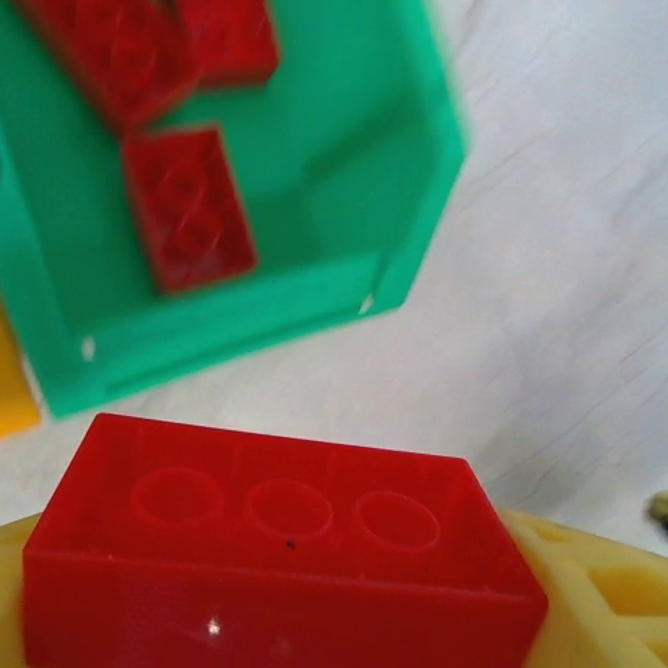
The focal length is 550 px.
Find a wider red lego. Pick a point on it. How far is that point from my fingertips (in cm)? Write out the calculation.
Where the fingertips would meet: pixel (283, 542), depth ≈ 9.3 cm
Wider red lego: pixel (189, 546), depth ≈ 7.1 cm
Ahead = object depth − fingertip depth = 7.1 − 9.3 = -2.2 cm
Right of the fingertips ≈ -1.2 cm
Down from the fingertips ≈ -0.8 cm
Distance = √(ahead² + right² + down²) = √((-2.2)² + (-1.2)² + (-0.8)²) = 2.6 cm
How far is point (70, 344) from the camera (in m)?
0.131
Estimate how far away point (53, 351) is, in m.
0.129
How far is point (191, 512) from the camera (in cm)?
7.6
